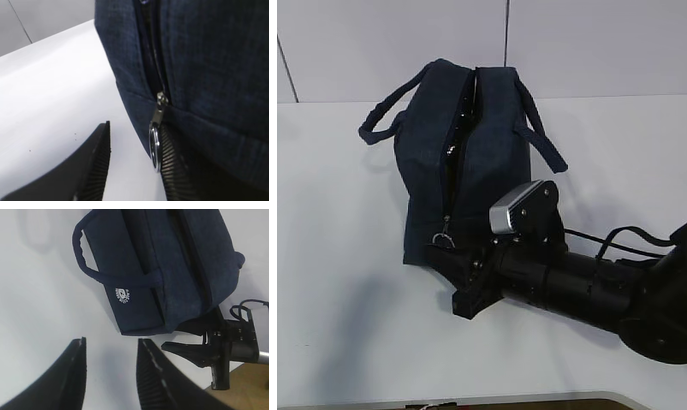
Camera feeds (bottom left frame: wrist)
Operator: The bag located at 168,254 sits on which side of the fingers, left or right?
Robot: right
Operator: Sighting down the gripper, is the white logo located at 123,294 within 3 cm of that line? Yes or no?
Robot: no
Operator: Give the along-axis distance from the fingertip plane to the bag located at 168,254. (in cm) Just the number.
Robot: 18.5
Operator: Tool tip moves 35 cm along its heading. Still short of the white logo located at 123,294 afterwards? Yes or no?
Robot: no
